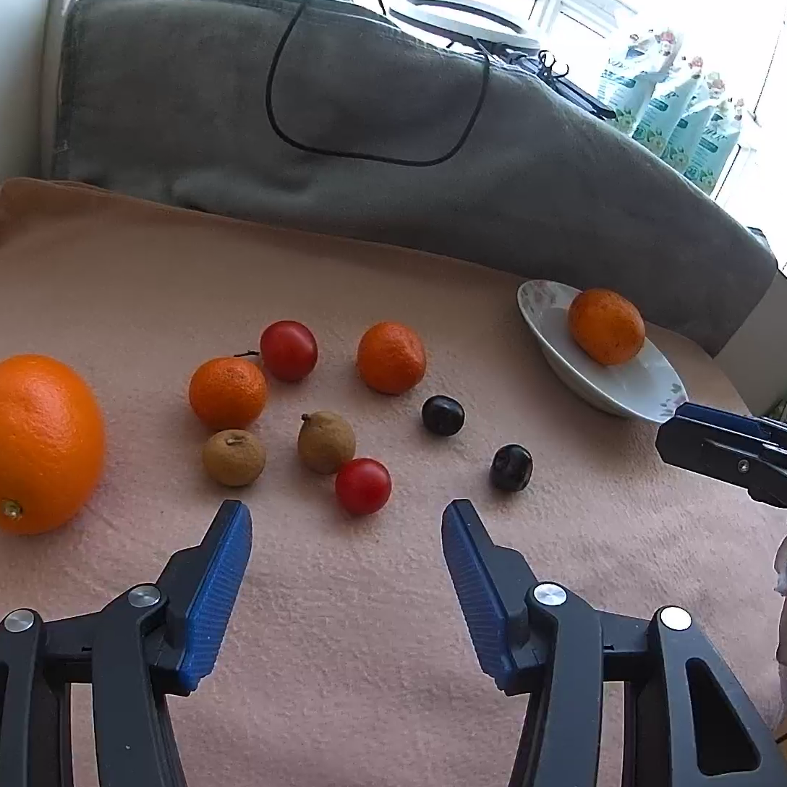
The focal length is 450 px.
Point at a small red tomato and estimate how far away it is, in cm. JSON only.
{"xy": [362, 487], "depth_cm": 18.4}
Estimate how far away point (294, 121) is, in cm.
28.0
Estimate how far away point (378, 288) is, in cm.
33.0
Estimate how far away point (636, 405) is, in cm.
30.7
